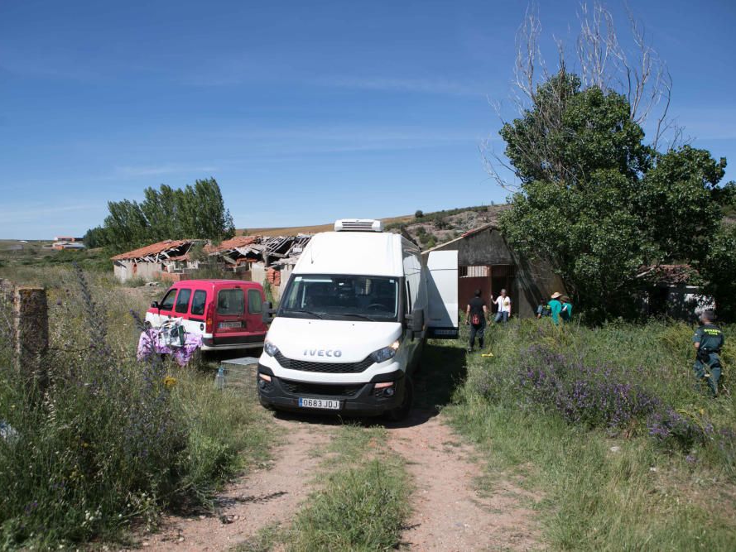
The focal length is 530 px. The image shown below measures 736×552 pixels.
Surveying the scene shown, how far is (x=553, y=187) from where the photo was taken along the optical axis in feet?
52.7

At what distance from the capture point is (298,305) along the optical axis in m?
8.14

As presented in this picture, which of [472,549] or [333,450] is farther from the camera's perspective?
[333,450]

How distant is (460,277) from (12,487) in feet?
56.6

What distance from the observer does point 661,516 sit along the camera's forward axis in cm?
427

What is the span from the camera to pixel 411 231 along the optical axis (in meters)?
48.2

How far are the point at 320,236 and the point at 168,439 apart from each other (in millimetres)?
5129

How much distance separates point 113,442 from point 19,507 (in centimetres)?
76

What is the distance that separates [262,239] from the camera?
1361 inches

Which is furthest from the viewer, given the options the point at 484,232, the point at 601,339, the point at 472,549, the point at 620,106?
the point at 484,232

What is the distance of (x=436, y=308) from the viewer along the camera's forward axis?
11865 millimetres

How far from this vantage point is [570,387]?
6.95 metres

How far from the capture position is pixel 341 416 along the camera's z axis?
7553mm

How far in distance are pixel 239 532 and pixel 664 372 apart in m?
6.67

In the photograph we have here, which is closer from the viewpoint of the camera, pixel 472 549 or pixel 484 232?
pixel 472 549

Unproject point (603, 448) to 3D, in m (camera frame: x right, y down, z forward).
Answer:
(2.51, 1.85, 5.76)

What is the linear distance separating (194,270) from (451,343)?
1832 centimetres

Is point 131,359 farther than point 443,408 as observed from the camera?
No

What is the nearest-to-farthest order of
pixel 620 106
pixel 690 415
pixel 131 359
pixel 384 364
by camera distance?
pixel 131 359 → pixel 690 415 → pixel 384 364 → pixel 620 106

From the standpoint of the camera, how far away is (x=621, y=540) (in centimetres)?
388

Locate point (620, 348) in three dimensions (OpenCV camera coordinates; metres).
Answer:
(4.83, 1.38, 10.32)

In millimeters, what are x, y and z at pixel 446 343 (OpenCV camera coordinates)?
(2131, 1845, 14556)

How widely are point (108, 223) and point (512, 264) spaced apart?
179ft
